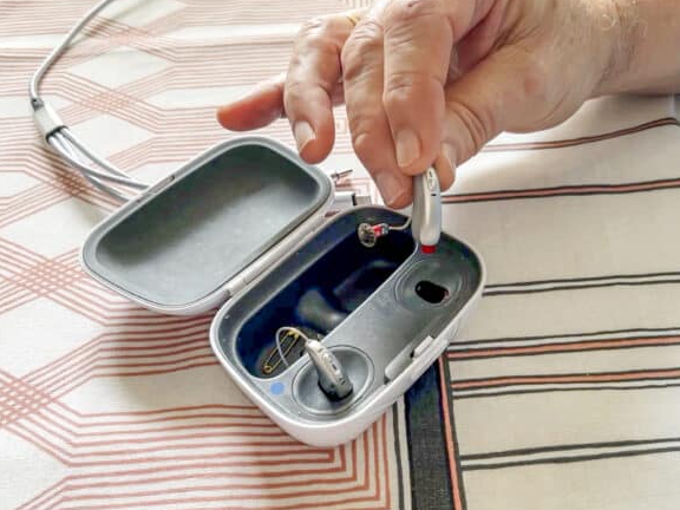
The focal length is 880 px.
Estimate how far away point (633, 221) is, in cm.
31.7
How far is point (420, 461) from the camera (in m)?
0.267
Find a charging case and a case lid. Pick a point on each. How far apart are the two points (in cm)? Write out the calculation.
Charging case: at (287, 279), depth ≈ 29.1 cm
Case lid: at (209, 224), depth ≈ 30.8 cm
Gap in the image plane ≈ 3.5 cm
Depth gap = 30.8 − 29.1 = 1.7 cm
Distance = √(gap in the image plane² + depth gap²) = √(3.5² + 1.7²) = 3.9 cm
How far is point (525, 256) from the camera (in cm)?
30.9
